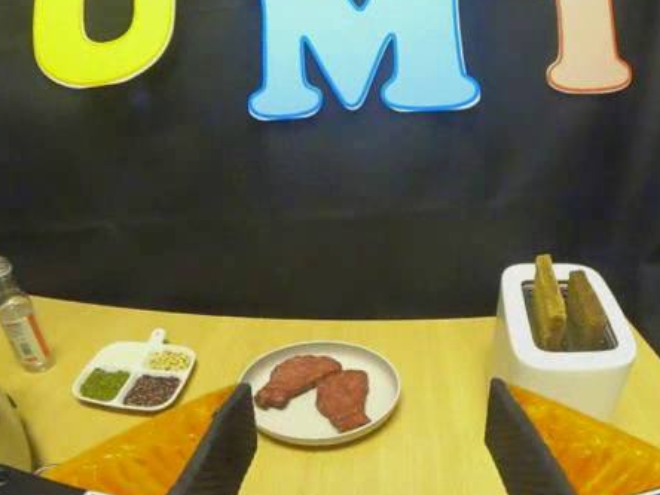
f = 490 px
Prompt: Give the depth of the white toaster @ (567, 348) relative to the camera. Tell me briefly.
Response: Close to 40 cm.

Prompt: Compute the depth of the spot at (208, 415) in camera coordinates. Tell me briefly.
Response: It's about 12 cm away.

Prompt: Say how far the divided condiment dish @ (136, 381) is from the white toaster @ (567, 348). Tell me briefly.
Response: Looks like 52 cm.

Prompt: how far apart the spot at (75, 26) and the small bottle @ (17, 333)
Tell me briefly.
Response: Around 57 cm, point to point.

